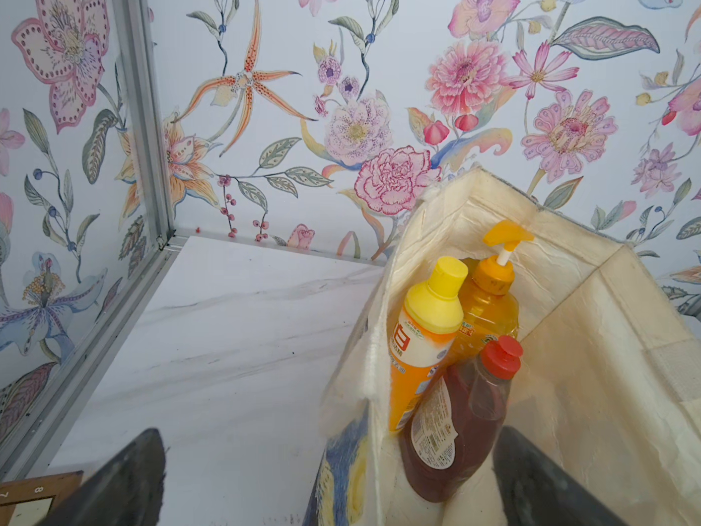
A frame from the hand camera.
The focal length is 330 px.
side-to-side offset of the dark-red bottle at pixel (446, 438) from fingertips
11 cm right, roughly.
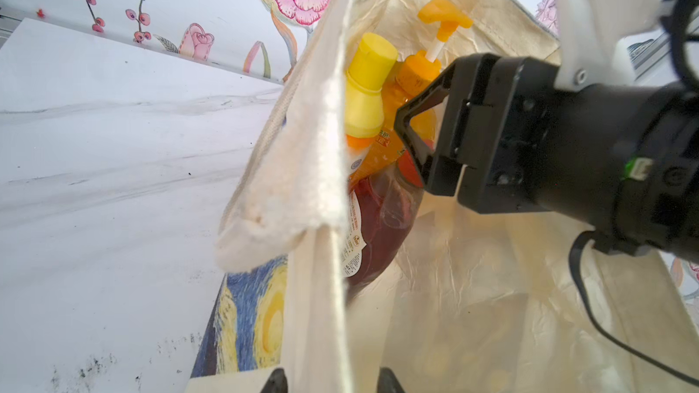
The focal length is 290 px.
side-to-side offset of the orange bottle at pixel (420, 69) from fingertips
7 cm right, roughly.
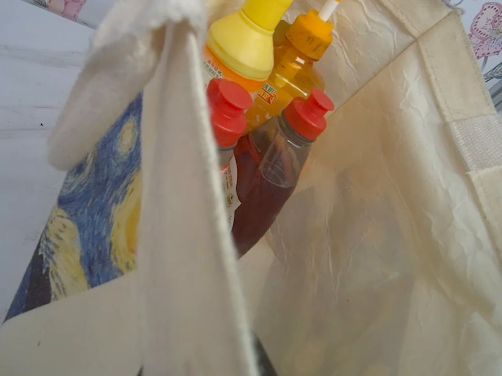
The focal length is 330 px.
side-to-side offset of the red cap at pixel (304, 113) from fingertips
6 cm right, roughly.
